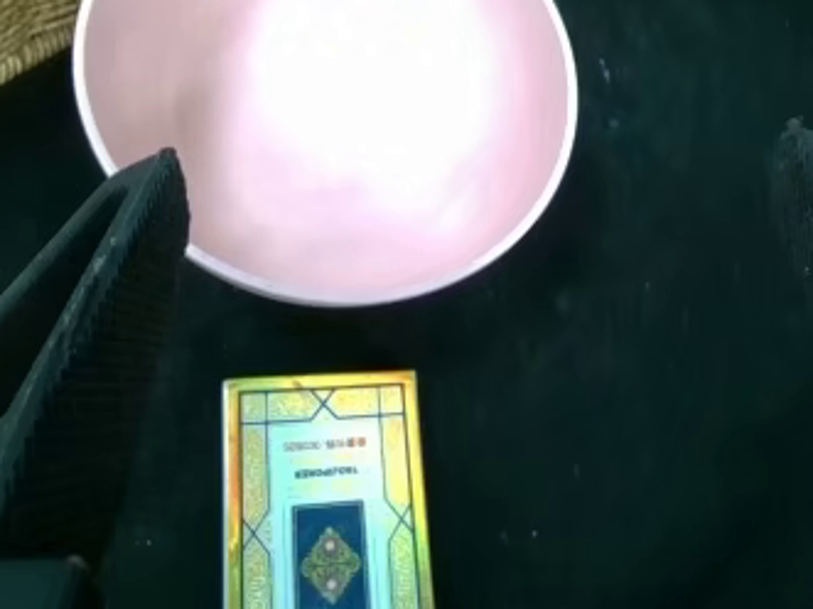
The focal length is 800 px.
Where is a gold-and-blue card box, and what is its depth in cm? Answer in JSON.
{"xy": [322, 472], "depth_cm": 24.0}
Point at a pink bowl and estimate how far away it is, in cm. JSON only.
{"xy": [322, 45], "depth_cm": 29.8}
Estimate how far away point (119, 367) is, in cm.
9.2
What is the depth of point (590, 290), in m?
0.300
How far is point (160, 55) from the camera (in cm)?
26.0
